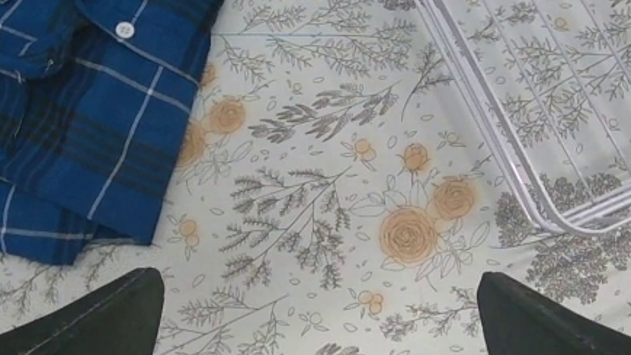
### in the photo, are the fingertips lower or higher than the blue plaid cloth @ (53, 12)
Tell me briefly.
The fingertips are lower in the photo.

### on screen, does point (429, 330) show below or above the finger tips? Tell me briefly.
Point (429, 330) appears below the finger tips in the picture.

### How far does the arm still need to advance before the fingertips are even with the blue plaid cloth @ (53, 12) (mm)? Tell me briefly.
The blue plaid cloth @ (53, 12) is 301 mm ahead.

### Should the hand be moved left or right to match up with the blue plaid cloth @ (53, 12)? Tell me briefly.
Left, I think.

